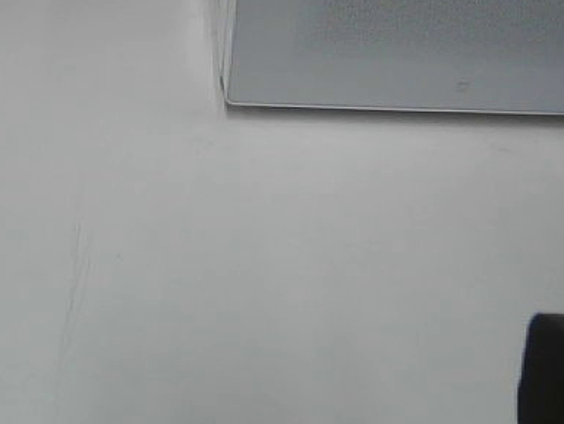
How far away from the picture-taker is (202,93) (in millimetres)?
557

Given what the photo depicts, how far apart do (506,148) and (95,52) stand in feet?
1.08

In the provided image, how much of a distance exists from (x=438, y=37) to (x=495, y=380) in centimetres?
23.3

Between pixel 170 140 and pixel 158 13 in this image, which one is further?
pixel 158 13

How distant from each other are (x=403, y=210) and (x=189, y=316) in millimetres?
167

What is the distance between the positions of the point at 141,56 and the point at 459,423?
36.4cm

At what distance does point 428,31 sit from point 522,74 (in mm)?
85

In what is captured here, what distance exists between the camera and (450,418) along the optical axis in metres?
0.40

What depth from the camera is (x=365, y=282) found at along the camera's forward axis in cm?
45.5

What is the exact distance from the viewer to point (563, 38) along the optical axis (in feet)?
1.70

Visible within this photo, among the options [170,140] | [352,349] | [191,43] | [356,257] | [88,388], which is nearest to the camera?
[88,388]

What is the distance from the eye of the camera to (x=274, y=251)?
0.46 metres

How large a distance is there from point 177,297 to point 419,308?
146 millimetres

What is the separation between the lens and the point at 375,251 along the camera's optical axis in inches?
18.59

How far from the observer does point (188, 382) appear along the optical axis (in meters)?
0.40

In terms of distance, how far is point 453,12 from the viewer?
0.49 m

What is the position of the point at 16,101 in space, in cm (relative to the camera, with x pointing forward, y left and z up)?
(52.7, 19.7, 8.2)

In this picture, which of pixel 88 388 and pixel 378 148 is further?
pixel 378 148

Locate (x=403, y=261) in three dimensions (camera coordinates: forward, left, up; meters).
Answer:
(0.468, -0.077, -0.032)

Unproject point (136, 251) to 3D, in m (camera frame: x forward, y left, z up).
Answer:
(0.450, 0.091, -0.025)

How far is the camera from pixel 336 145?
53.2 centimetres

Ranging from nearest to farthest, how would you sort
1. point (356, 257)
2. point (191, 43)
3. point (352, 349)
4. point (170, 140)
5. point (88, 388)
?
point (88, 388) → point (352, 349) → point (356, 257) → point (170, 140) → point (191, 43)

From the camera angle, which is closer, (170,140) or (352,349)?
(352,349)
